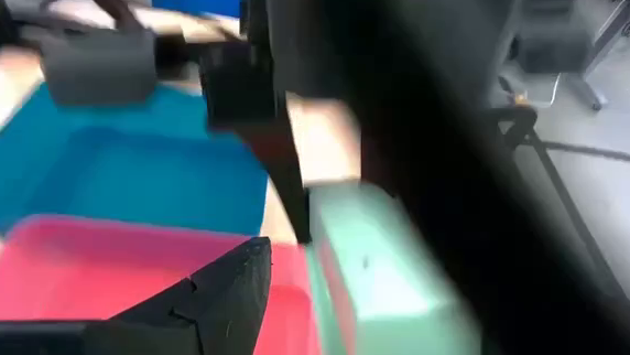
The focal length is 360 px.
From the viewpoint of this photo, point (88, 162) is 41cm away.
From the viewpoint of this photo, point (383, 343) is 7cm away.
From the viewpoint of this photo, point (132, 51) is 11cm away.
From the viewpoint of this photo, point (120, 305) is 31cm away.
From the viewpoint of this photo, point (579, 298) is 6cm away.
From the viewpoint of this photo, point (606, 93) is 260cm away.
